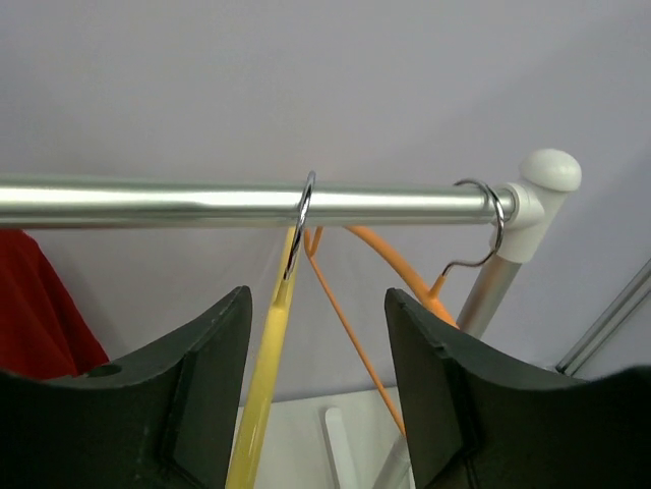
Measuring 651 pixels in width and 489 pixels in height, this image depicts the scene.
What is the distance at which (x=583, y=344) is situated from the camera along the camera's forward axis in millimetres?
848

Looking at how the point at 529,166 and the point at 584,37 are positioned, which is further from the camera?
the point at 584,37

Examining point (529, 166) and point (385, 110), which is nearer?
point (529, 166)

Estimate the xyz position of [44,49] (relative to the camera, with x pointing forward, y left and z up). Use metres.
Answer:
(0.301, 0.217, 0.152)

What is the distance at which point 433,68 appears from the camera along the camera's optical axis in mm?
392

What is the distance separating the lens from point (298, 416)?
2.195 feet

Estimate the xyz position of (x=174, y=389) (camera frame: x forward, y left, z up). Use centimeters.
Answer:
(7.3, 2.8, -2.6)

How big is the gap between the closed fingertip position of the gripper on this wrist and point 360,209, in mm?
49

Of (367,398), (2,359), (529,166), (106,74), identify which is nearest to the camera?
(529,166)

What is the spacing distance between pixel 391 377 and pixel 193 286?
429 mm

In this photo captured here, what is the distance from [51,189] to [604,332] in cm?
96.8

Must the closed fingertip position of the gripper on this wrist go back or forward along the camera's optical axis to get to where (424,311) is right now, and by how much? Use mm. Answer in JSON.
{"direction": "back", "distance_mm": 30}

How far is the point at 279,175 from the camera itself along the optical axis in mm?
419

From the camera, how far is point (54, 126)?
33.5 cm

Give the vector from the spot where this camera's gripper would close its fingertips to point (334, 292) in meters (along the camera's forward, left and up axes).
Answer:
(0.404, -0.012, -0.043)

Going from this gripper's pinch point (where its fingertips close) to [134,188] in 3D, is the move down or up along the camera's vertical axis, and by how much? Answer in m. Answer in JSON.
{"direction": "up", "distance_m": 0.041}

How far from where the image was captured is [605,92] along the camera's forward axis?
1.526 ft

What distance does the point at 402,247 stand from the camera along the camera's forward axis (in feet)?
1.741

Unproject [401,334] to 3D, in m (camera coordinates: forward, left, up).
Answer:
(0.128, -0.024, -0.028)

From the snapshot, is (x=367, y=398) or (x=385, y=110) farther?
(x=367, y=398)

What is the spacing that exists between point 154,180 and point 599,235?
0.703 metres

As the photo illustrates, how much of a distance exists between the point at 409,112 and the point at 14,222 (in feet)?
1.195

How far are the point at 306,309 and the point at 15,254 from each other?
1.115 ft

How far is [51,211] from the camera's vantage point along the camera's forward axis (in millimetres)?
135

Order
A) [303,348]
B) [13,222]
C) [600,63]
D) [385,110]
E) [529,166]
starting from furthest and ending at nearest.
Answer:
[303,348] > [600,63] > [385,110] > [529,166] > [13,222]

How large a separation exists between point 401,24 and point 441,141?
135mm

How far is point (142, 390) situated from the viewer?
0.198 ft
